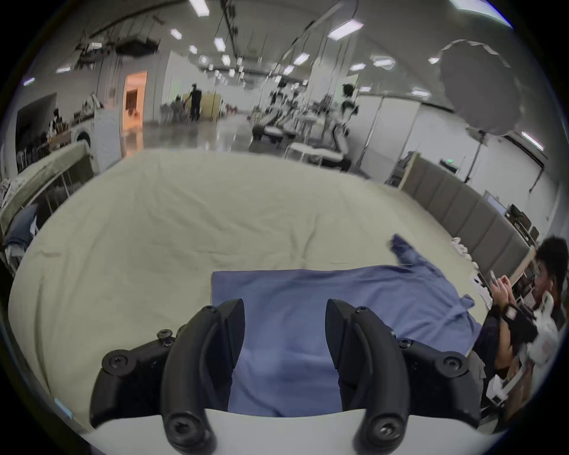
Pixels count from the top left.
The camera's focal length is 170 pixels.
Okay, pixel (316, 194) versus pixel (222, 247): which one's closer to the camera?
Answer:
pixel (222, 247)
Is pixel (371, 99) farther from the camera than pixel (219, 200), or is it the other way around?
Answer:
pixel (371, 99)
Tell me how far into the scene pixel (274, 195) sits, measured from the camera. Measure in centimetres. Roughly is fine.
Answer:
52 cm
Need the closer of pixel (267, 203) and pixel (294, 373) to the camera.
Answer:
pixel (294, 373)
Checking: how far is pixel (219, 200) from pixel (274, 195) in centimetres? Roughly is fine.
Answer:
17 cm
